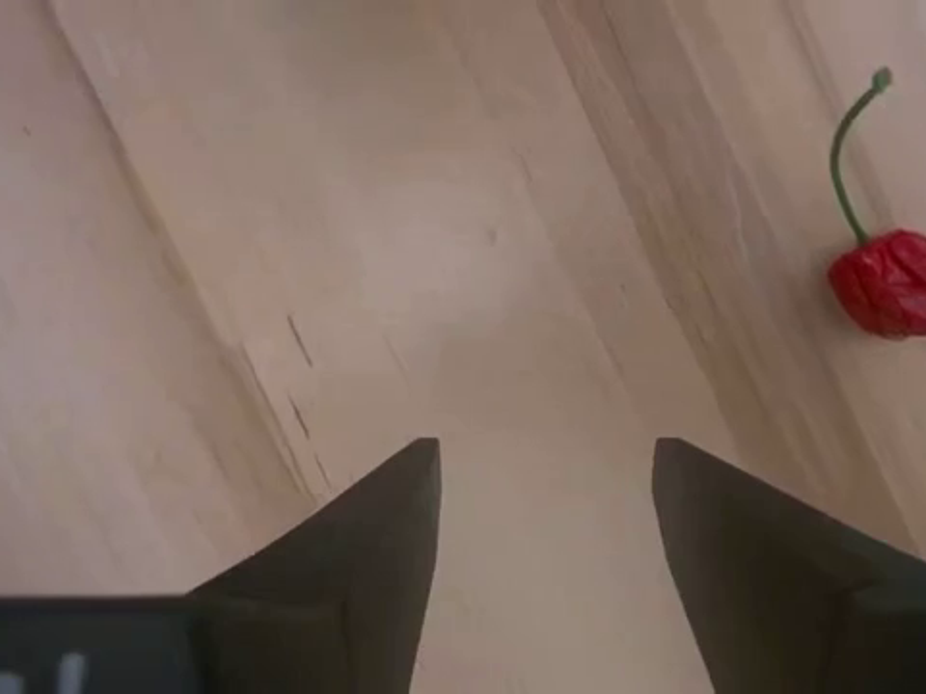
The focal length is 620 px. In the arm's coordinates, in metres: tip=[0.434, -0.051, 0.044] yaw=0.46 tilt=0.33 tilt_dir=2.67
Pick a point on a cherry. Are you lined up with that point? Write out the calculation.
Cherry: pixel (898, 284)
Going straight down, the gripper lands at: (577, 406)
Error right in the image: about 0.069 m
Error up in the image: about 0.032 m
Image right, in the arm's axes = (cos(yaw), sin(yaw)) = (cos(0.46), sin(0.46)) = (0.896, 0.444)
Image up, in the arm's axes = (-sin(yaw), cos(yaw)) = (-0.444, 0.896)
Move = error right * image right + error up * image up = 0.069 * (0.896, 0.444) + 0.032 * (-0.444, 0.896) = (0.048, 0.059) m
Goal = tip + move = (0.434, -0.051) + (0.048, 0.059) = (0.482, 0.008) m
Distance to move = sqrt(0.048^2 + 0.059^2) = 0.076 m
Lined up (within 0.02 m)? 0.076 >= 0.02, so no
